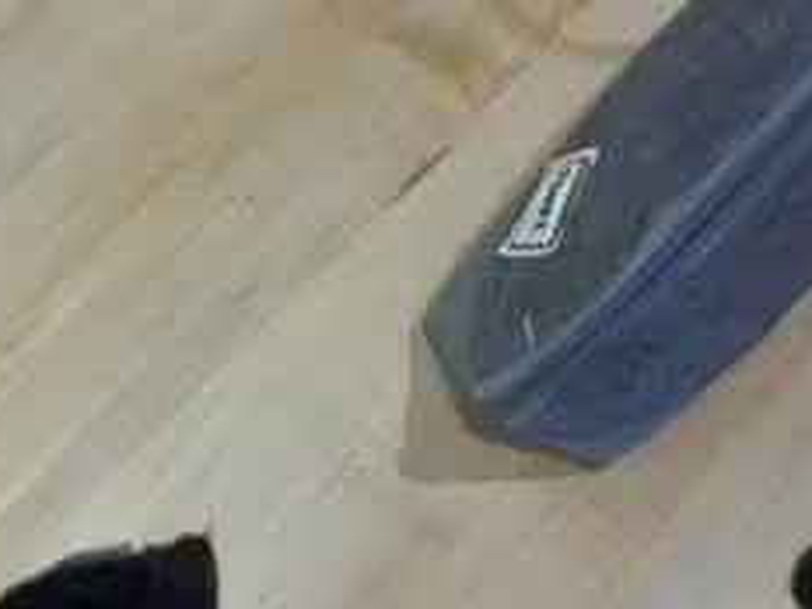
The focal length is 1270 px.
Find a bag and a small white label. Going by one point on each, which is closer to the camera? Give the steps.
Bag: pixel (764, 124), depth ≈ 33.5 cm
Small white label: pixel (537, 229), depth ≈ 37.6 cm
Compare the depths: 33.5 < 37.6
Answer: bag
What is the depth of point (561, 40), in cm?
44.7
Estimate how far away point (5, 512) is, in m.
0.385
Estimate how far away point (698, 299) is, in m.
0.357
